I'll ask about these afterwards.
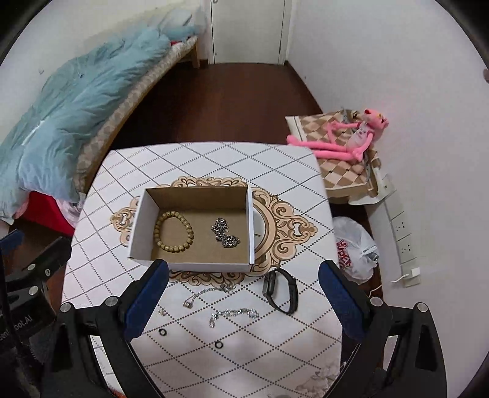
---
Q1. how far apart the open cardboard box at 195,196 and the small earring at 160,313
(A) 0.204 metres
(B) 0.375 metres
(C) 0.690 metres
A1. (A) 0.204 metres

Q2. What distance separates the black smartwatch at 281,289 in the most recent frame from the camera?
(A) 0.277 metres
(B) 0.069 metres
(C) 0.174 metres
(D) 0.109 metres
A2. (A) 0.277 metres

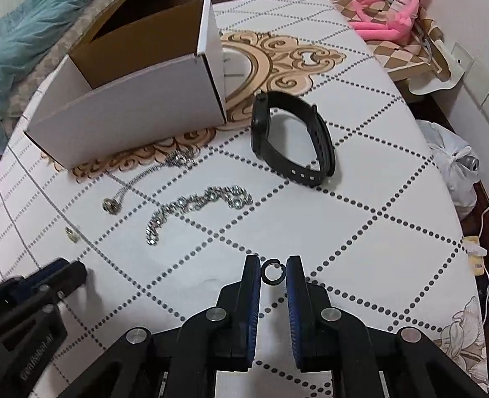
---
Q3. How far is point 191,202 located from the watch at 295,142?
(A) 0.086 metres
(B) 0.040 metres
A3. (A) 0.086 metres

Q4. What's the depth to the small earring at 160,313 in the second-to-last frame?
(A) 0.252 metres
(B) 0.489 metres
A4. (A) 0.252 metres

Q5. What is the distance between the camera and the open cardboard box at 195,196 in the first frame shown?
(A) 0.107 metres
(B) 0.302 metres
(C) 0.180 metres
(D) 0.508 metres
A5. (B) 0.302 metres

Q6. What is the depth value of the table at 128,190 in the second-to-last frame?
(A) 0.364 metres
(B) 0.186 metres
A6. (A) 0.364 metres

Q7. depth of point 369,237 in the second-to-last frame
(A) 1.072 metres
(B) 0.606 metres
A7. (B) 0.606 metres

